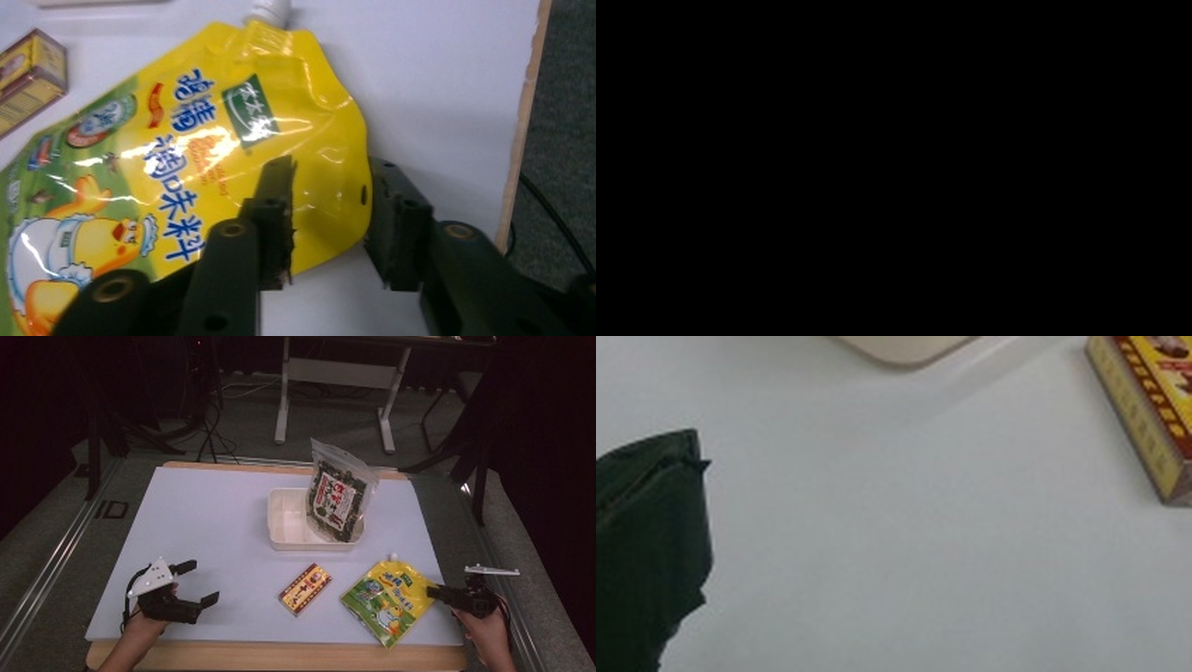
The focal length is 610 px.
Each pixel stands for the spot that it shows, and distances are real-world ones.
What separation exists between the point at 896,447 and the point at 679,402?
0.094 meters

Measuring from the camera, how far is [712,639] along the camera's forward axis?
18.4 centimetres

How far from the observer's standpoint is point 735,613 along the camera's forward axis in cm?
19.1

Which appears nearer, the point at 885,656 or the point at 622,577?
the point at 622,577

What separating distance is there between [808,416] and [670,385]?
0.063m

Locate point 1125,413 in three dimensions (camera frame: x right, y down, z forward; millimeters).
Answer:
(107, -42, 272)

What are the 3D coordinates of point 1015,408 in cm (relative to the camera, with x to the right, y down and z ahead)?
(5.7, -4.5, 27.9)

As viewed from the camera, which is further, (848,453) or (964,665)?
(848,453)

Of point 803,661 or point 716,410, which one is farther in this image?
point 716,410

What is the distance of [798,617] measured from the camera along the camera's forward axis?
192mm

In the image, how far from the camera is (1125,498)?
0.794ft

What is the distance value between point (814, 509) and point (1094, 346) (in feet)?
0.580

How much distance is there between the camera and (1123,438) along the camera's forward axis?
27.0 cm

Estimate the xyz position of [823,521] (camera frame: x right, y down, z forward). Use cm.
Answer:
(-2.4, 0.5, 22.1)

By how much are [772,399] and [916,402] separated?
0.064m

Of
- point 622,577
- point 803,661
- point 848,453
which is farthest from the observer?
point 848,453

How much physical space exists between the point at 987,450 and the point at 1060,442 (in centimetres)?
3.5

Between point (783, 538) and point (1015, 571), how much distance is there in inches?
3.14

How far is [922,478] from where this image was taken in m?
0.240

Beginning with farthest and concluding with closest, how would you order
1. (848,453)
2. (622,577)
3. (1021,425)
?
(1021,425) → (848,453) → (622,577)

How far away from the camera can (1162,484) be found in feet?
0.792

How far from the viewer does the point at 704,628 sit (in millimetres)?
187

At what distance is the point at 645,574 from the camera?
7.9 cm
